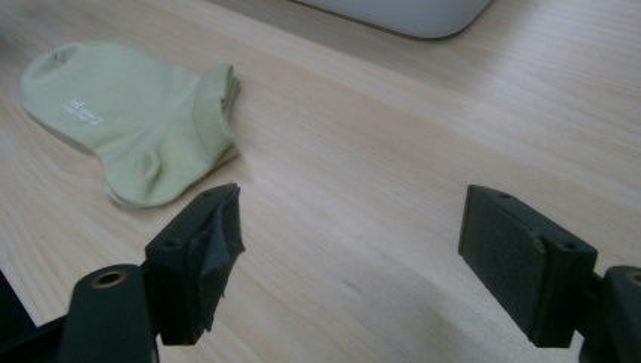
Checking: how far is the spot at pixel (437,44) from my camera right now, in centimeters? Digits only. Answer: 21.0
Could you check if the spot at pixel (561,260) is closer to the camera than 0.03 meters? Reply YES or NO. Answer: NO
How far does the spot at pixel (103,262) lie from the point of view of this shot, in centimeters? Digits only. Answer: 15.5
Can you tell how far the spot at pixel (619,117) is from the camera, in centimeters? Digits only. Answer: 16.3
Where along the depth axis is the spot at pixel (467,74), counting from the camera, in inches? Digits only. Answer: 7.6
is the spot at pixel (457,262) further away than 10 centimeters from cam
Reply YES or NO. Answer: YES
